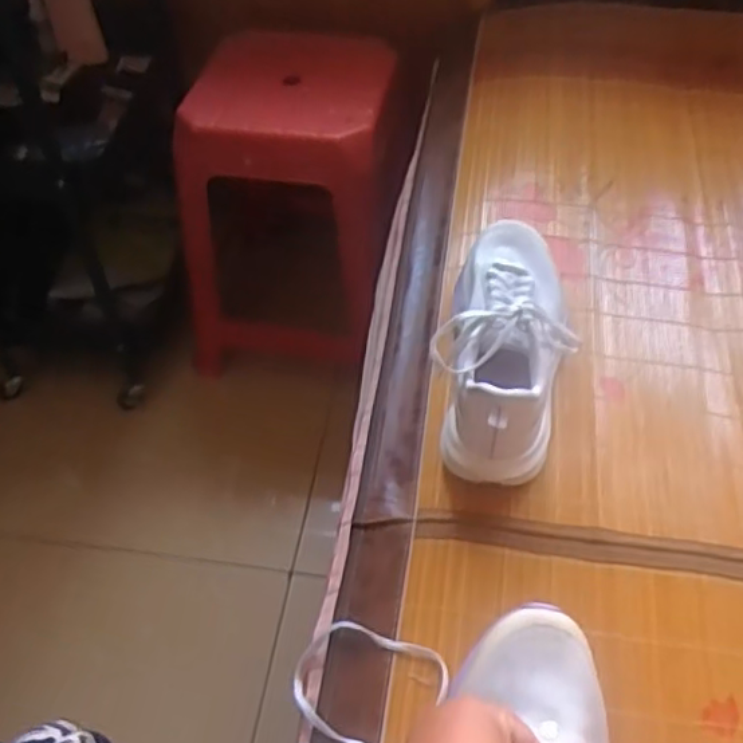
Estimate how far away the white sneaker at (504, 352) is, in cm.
64.4
